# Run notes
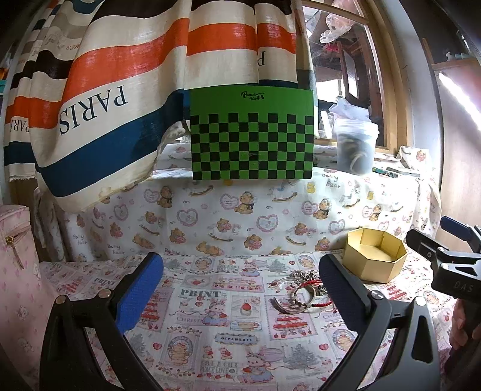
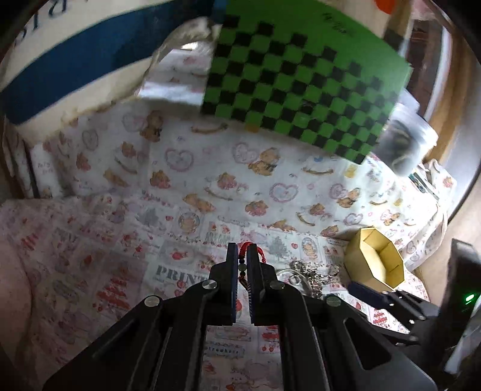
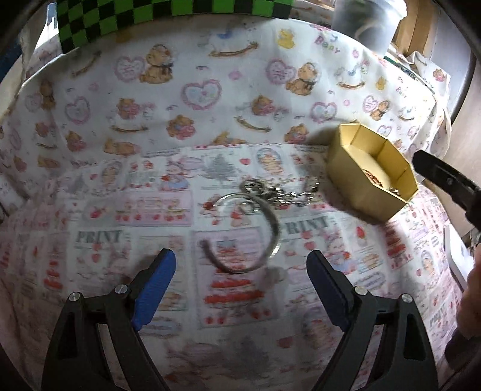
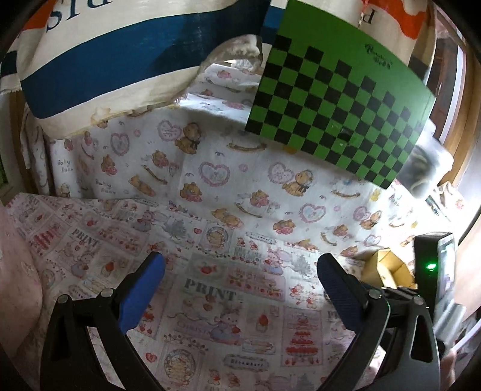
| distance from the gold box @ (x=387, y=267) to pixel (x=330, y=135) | 12.0 inches |
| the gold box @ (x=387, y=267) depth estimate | 10.1 inches |
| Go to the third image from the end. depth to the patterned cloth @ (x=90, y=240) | 6.5 inches |
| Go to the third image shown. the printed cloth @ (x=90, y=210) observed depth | 5.3 inches |
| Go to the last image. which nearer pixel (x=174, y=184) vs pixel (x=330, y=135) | pixel (x=330, y=135) |
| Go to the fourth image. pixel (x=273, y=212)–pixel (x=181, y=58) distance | 8.1 inches |
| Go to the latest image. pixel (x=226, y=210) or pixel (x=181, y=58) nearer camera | pixel (x=181, y=58) |
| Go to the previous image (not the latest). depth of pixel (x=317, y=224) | 5.9 inches |
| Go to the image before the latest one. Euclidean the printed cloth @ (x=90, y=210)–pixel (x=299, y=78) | 9.1 inches |
